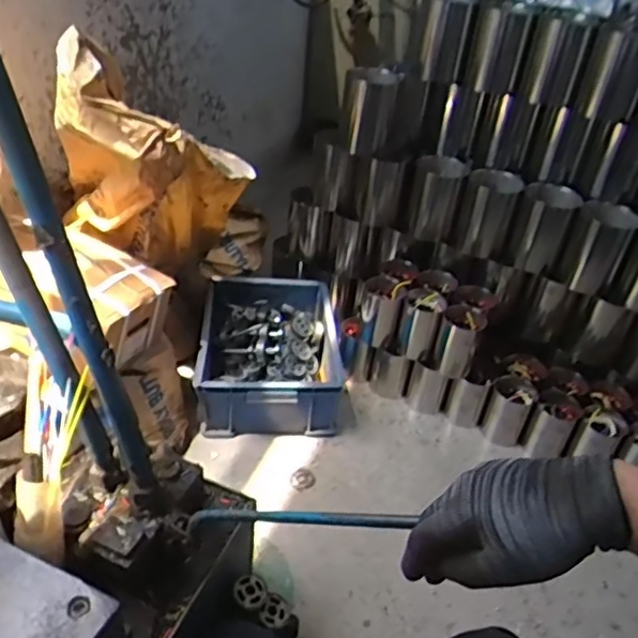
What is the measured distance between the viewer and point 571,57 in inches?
42.43

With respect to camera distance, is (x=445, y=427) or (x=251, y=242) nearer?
(x=445, y=427)

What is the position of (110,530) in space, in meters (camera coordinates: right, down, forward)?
(-0.233, 0.237, 0.708)

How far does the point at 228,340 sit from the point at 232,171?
37.1 cm

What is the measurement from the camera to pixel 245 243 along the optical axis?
4.957ft

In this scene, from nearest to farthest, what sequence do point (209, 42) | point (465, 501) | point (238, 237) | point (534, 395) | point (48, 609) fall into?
1. point (465, 501)
2. point (48, 609)
3. point (534, 395)
4. point (238, 237)
5. point (209, 42)

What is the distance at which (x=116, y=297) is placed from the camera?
103.2 centimetres

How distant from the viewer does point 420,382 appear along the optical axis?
4.390 feet

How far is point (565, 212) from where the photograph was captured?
1230 millimetres

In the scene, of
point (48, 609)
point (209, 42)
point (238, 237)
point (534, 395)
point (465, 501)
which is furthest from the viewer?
point (209, 42)

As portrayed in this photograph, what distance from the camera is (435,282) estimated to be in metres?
1.375

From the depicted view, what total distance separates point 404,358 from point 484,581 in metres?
0.940

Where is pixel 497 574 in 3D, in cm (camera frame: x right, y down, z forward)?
(11.8, 16.9, 41.8)

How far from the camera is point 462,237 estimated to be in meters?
1.350

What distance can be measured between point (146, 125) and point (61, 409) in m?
0.527

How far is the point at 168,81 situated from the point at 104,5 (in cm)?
28.1

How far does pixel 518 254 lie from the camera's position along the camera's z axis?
1.306 meters

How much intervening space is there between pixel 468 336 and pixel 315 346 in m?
0.334

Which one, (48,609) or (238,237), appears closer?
(48,609)

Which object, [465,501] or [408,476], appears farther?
[408,476]

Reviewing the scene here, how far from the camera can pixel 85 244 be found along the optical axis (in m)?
1.131

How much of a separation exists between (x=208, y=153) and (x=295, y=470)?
62.2 cm

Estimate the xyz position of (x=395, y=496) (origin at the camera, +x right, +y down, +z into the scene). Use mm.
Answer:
(149, 344, 1226)
